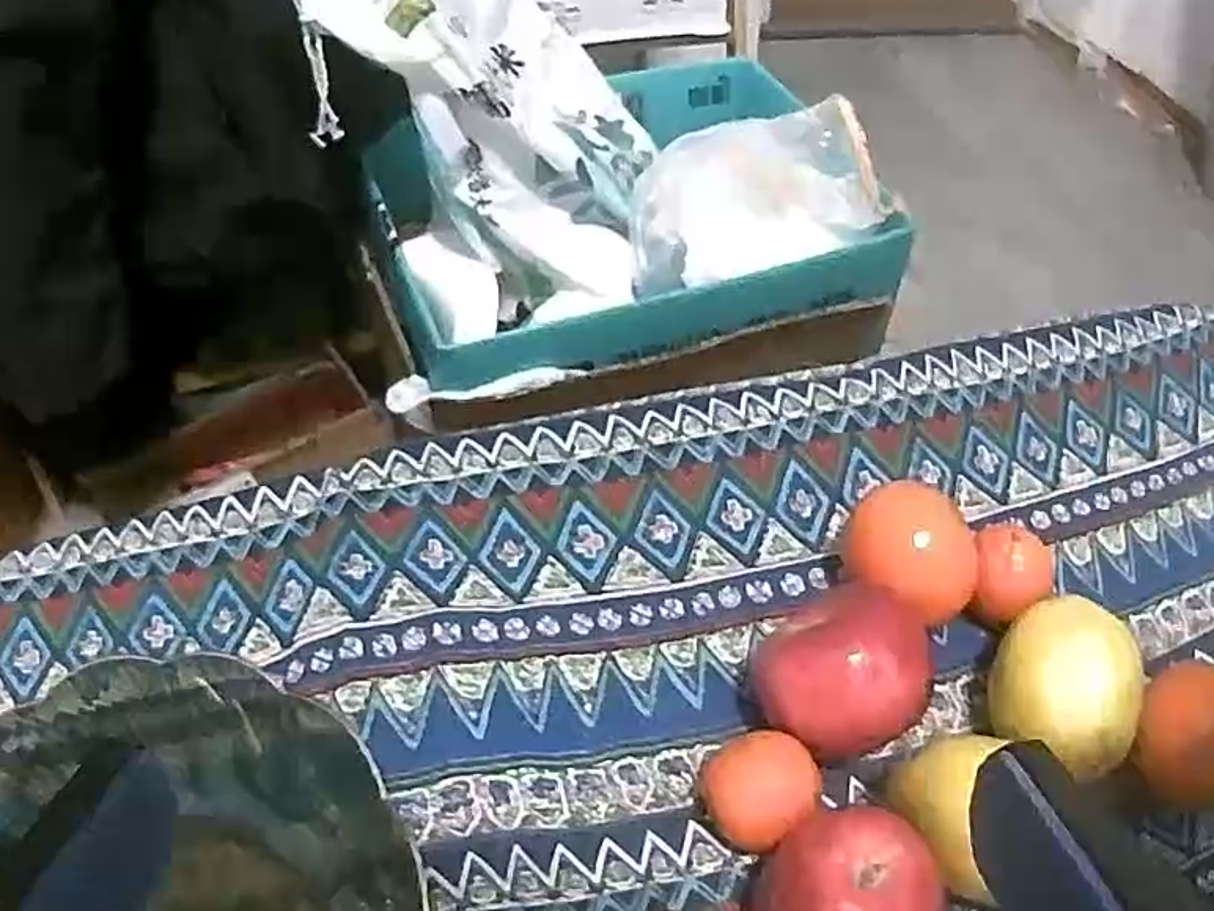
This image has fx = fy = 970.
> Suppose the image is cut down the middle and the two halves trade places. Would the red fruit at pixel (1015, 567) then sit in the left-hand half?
yes
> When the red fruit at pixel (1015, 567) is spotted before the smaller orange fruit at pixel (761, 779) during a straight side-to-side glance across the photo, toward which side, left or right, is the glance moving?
left
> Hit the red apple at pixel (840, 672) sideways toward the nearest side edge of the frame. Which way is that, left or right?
right
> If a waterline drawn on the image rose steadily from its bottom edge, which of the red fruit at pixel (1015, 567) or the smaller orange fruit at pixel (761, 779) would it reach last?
the red fruit
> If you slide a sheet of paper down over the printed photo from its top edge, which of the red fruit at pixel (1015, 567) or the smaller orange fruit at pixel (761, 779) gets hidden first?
the red fruit
